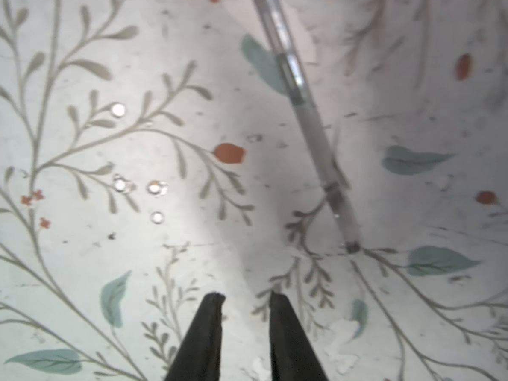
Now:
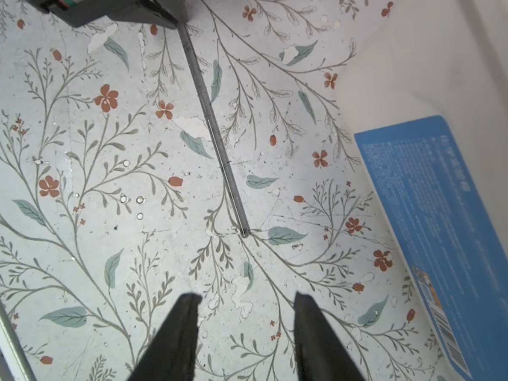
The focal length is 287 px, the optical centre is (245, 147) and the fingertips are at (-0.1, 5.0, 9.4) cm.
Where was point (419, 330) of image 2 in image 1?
out of view
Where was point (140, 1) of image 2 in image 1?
out of view
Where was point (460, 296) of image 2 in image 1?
out of view
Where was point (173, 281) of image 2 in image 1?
[224, 323]
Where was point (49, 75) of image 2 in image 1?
out of view
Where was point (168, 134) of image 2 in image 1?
[212, 41]
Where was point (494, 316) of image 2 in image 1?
out of view
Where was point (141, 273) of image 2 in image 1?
[167, 309]
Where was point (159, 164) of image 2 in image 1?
[192, 115]
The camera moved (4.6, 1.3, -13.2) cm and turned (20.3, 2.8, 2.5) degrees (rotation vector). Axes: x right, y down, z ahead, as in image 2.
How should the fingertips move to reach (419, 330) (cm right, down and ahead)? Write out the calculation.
In image 1: out of view, so can't triangulate
Depth by eye ≈ 23.7 cm
Right of the camera ≈ 14.4 cm
Down from the camera ≈ 14.2 cm
From the fingertips = (right, down, depth) - fingertips = (14.4, 14.2, 23.7) - (-0.1, 5.0, 9.4) = (14.5, 9.2, 14.3) cm
If I closed now, would that point be between the fingertips? no
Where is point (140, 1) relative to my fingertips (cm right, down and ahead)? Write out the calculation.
In image 1: out of view, so can't triangulate
Depth by eye ≈ 17.8 cm
Right of the camera ≈ -6.5 cm
Down from the camera ≈ -8.5 cm
From the fingertips = (right, down, depth) - fingertips = (-6.5, -8.5, 17.8) - (-0.1, 5.0, 9.4) = (-6.4, -13.5, 8.4) cm
If I closed now, would that point be between the fingertips? no
